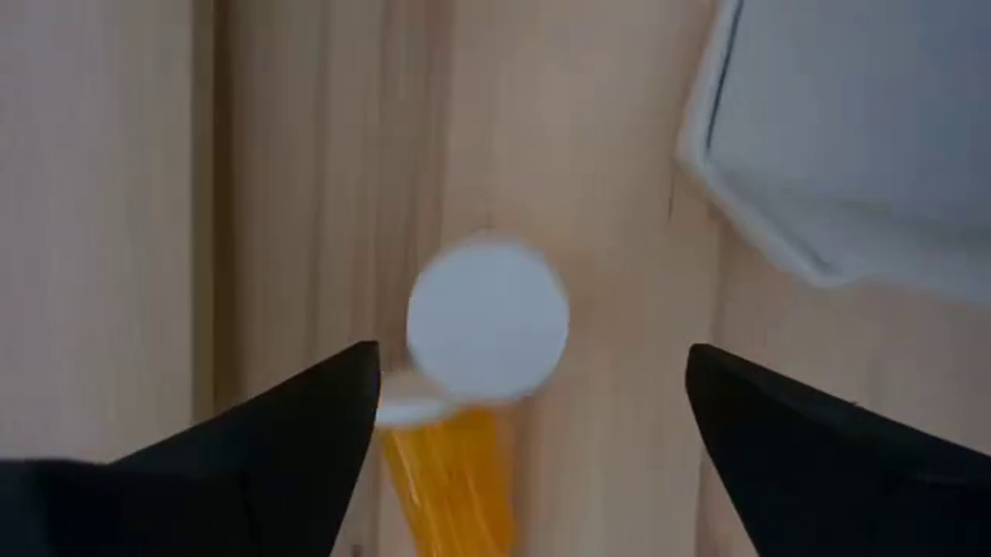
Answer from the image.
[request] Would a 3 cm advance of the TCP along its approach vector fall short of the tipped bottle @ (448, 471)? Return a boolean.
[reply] true
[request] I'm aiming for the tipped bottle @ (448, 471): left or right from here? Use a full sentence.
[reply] With the gripper as reference, the tipped bottle @ (448, 471) sits to the left.
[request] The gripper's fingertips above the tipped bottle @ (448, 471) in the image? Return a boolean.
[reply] True.
